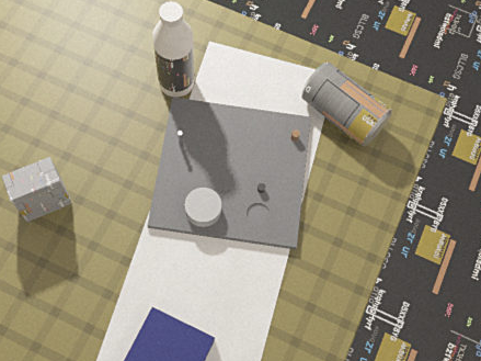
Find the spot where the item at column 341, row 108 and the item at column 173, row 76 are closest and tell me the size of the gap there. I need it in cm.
16.2
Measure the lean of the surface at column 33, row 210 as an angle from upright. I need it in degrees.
0
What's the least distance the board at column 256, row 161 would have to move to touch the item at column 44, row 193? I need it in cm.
11.2
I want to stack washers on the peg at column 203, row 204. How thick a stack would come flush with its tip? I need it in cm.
2.1
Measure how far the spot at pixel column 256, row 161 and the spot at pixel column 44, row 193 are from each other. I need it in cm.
30.0
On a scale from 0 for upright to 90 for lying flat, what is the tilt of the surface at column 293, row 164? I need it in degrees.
90
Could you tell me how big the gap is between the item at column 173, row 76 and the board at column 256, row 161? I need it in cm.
0.6
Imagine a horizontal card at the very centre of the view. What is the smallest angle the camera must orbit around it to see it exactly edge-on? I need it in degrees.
67
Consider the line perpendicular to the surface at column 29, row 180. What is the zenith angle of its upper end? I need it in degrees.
0
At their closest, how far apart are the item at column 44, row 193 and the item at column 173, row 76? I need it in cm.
20.2
